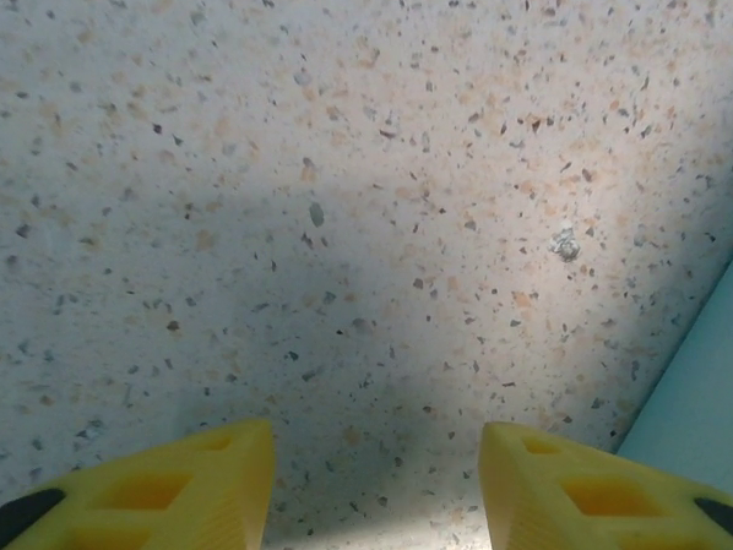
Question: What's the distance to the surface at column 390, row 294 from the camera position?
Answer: 11.5 centimeters or so.

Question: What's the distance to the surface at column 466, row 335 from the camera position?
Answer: 11.6 centimeters or so.

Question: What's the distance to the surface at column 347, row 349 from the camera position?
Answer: 11.2 centimeters or so.

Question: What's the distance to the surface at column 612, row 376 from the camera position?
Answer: 12.1 centimeters or so.

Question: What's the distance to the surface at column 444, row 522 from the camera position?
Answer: 11.3 centimeters or so.

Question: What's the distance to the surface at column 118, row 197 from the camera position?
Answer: 10.8 centimeters or so.

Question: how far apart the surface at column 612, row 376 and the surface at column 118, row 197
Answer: Around 12.7 centimeters, point to point.

